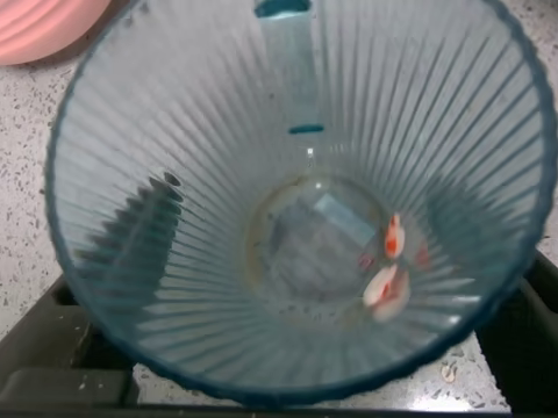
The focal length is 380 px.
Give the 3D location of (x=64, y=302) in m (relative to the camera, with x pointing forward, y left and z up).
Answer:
(0.078, 0.045, -0.020)

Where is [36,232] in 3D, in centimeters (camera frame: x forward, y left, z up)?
(19.2, 12.6, -1.2)

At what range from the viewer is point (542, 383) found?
7.5 centimetres

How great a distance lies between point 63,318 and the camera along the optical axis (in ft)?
0.24

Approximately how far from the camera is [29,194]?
0.20m

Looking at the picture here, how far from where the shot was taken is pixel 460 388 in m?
0.15

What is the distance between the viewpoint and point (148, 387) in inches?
6.52

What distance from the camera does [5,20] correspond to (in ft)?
0.49

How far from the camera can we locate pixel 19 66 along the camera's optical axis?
217 mm

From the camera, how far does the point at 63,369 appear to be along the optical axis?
2.48 inches

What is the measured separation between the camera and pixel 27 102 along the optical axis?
0.21m

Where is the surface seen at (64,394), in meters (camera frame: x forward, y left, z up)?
(0.059, 0.035, -0.030)
